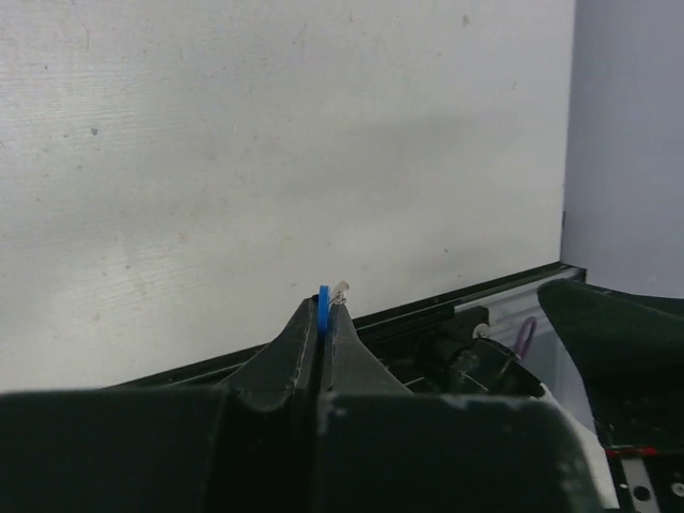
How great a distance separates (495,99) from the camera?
511mm

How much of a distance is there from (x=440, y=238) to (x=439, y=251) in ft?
0.05

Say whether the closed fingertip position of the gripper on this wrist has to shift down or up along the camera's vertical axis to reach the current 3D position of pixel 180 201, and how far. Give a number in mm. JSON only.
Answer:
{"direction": "up", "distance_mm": 71}

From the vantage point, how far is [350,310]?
19.05 inches

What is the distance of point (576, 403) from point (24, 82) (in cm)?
82.1

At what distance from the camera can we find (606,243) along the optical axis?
604 millimetres

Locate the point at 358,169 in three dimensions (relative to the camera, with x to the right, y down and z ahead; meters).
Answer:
(0.020, -0.098, 0.448)

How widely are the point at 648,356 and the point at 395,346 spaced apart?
0.34m

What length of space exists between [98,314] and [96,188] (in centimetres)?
11.0

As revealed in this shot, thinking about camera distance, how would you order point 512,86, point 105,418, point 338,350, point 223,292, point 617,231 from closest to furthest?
point 105,418 < point 338,350 < point 223,292 < point 512,86 < point 617,231

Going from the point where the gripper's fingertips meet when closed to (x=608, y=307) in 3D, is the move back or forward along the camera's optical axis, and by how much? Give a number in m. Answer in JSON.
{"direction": "forward", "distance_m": 0.039}

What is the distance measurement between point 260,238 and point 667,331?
1.077 ft

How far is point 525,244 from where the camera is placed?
23.18 inches

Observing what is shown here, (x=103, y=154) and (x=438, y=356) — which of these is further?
(x=438, y=356)

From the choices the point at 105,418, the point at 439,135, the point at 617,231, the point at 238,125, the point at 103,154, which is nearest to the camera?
the point at 105,418

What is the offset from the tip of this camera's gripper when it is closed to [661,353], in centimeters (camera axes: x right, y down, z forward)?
(14.7, 2.3, 3.4)

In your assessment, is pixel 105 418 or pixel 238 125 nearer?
pixel 105 418

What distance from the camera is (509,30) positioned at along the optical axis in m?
0.50

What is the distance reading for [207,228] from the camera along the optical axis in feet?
1.29

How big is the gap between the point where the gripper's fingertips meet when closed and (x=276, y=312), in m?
0.30

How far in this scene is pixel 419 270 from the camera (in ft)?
1.69

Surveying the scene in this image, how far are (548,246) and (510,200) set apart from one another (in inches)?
4.47

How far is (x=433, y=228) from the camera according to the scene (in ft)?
1.67

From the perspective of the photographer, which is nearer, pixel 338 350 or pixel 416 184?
pixel 338 350

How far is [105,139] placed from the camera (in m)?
0.34

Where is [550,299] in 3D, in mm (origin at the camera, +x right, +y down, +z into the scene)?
(100, 18, 198)

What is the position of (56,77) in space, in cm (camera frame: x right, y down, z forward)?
(-21.7, -14.0, 31.7)
